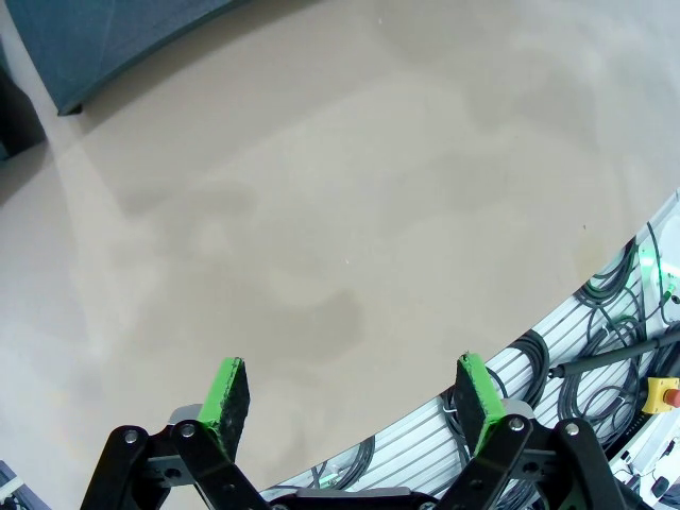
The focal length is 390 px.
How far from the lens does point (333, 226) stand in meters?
0.254

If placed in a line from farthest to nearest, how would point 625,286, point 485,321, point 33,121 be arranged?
point 625,286 → point 485,321 → point 33,121

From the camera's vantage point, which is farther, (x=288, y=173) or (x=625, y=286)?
(x=625, y=286)

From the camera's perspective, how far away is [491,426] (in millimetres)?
94

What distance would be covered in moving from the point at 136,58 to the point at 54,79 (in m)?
0.046

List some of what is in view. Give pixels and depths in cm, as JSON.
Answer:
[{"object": "bare table", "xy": [340, 213], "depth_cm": 25.3}]

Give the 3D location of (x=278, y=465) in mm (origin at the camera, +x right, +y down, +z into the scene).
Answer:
(-51, 171, 283)

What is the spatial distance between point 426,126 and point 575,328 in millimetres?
453

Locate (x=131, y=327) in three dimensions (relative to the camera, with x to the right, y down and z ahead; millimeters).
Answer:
(-145, 48, 237)

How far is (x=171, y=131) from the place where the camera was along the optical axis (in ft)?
0.715

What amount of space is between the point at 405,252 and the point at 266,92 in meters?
0.144

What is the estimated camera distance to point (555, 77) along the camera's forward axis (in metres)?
0.269

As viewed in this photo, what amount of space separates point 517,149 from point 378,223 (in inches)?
5.15

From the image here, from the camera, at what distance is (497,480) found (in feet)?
0.231

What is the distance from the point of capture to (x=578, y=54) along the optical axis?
27.0cm

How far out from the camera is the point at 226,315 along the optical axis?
250mm

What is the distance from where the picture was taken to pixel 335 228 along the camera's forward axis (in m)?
0.254

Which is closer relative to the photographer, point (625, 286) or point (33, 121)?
point (33, 121)
